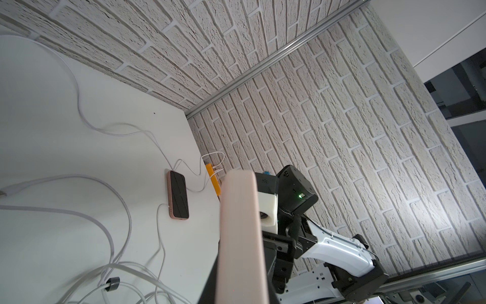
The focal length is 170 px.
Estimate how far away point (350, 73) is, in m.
0.702
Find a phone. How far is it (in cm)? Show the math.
Location: (176, 179)
Opposite edges: (174, 171), (179, 219)
Size in pixels = √((179 − 174)² + (219 − 171)²) = 48 px
Real size ≈ 14.4 cm
Distance = focal length × real size / size in pixels = 170 × 14.4 / 48 = 51.0 cm
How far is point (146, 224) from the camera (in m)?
0.411
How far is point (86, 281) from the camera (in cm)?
27.4
